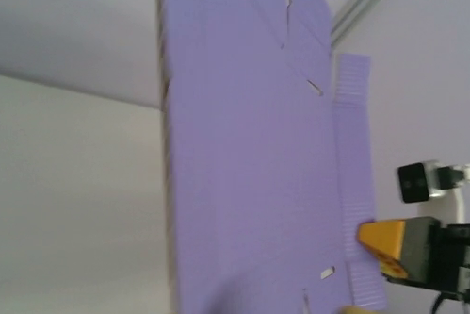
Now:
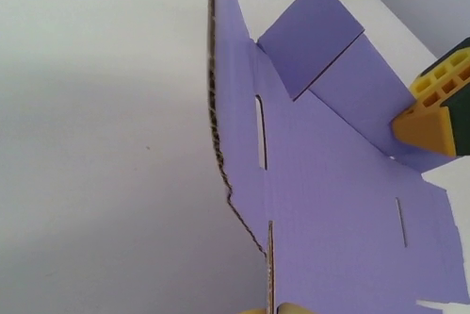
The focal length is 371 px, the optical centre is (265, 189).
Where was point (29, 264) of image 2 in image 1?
out of view
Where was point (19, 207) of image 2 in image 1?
out of view
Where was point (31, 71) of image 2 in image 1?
out of view
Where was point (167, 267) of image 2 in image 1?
out of view
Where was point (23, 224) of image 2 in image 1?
out of view
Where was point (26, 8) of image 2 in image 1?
out of view
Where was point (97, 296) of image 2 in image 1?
out of view
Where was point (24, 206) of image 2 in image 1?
out of view
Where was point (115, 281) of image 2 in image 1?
out of view
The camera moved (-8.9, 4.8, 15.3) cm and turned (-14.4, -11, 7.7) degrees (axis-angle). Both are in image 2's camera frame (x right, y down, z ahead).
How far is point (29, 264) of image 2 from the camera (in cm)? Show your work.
In image 1: out of view, so can't triangulate
Depth ~ 17.7 cm
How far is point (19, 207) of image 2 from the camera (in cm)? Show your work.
In image 1: out of view, so can't triangulate
Depth ~ 18.9 cm
